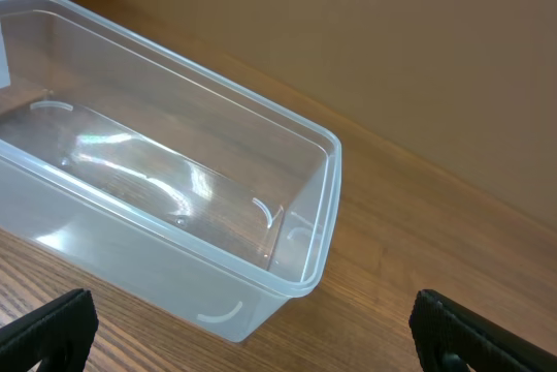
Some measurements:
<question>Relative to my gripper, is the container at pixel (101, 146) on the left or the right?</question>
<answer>Left.</answer>
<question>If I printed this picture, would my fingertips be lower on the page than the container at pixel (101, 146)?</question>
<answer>Yes.</answer>
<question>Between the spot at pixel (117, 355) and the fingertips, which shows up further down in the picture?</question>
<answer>The spot at pixel (117, 355).</answer>
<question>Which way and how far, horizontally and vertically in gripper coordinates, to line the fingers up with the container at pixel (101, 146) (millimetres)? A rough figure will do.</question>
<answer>153 mm to the left; 36 mm down.</answer>
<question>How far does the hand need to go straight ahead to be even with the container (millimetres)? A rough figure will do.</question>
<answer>Around 240 mm.</answer>
